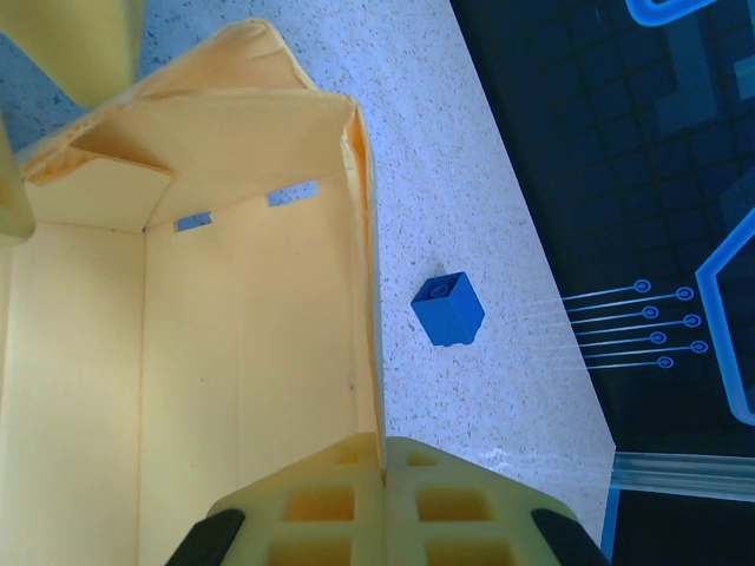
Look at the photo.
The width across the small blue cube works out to 4.2cm.
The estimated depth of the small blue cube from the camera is 30.6cm.
